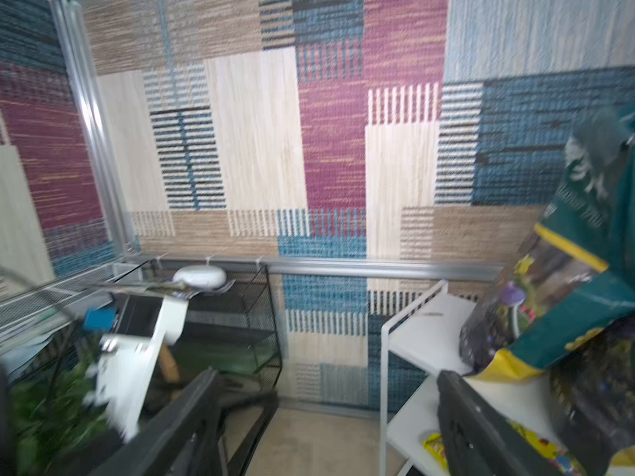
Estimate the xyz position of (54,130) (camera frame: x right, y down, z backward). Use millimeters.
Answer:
(-566, -217, -603)

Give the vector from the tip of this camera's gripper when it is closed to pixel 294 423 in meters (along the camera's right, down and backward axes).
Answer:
(-0.063, 0.397, -0.606)

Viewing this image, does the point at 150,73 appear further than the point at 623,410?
Yes

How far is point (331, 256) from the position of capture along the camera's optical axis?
64.1 cm

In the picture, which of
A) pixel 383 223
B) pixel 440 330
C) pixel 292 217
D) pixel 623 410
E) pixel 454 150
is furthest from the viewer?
pixel 292 217

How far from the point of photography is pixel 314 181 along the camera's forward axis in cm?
59.1

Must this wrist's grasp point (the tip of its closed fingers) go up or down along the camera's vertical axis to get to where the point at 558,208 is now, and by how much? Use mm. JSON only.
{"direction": "up", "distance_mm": 76}

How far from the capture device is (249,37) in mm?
533

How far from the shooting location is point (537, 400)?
29.7 centimetres

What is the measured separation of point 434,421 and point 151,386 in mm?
457

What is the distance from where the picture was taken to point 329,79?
0.521 meters

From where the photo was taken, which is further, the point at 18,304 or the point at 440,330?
the point at 18,304

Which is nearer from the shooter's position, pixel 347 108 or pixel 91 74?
pixel 347 108

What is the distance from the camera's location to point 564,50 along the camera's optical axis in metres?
0.428

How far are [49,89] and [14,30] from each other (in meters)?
0.095

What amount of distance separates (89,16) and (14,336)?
623mm

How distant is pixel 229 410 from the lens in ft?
0.631

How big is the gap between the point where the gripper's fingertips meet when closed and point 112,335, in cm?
18.9

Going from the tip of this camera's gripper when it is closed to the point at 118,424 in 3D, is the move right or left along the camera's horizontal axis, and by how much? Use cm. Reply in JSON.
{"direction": "left", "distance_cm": 14.3}

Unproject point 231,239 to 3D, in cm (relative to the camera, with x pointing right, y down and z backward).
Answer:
(-21.4, 0.4, -68.5)

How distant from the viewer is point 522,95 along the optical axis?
1.503 feet

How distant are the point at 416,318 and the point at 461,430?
404mm

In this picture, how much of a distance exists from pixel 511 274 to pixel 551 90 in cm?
38.1

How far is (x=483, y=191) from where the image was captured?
1.705 ft

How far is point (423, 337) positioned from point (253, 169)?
1.544ft

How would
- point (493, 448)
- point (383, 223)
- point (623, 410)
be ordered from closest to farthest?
point (493, 448) < point (623, 410) < point (383, 223)

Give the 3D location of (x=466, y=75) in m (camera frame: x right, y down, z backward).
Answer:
(0.269, -0.273, -0.468)
